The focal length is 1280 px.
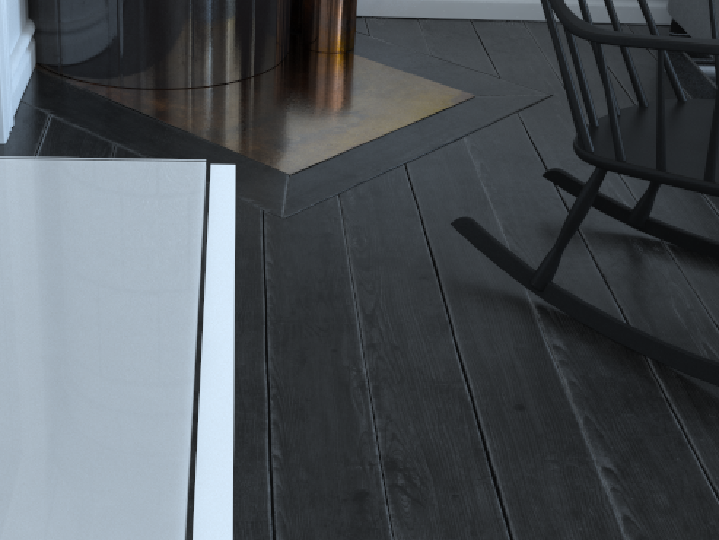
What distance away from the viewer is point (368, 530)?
6.30ft

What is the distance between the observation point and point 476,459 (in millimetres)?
2080

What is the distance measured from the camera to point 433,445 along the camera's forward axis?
2103 mm

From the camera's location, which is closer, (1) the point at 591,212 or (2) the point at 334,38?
(1) the point at 591,212

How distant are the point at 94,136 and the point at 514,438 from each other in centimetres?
145

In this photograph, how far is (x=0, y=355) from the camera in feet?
32.4

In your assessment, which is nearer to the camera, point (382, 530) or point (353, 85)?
point (382, 530)

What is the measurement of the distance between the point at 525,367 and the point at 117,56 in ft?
5.14

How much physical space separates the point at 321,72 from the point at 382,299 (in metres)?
1.25

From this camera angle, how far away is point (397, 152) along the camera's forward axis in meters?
3.12

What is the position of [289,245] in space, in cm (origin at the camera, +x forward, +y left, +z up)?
(267, 14, 5)

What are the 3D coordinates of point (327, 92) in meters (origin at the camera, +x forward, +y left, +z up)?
(3.44, 0.09, 0.48)

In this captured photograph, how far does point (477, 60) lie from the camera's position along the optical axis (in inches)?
147

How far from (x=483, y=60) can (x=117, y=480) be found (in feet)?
21.9

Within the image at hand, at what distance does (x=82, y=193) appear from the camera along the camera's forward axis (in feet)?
33.8

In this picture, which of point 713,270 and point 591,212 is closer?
point 713,270

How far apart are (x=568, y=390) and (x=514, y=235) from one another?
577 mm

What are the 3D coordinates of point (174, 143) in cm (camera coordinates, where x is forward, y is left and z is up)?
(309, 45, 31)

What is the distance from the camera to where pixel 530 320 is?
2.46m

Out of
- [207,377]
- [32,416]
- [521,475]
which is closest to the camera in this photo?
[207,377]

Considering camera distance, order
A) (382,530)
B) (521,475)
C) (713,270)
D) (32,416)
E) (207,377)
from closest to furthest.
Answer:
(207,377), (382,530), (521,475), (713,270), (32,416)

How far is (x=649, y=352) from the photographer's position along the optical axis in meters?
2.36

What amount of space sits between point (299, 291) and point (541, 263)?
472mm
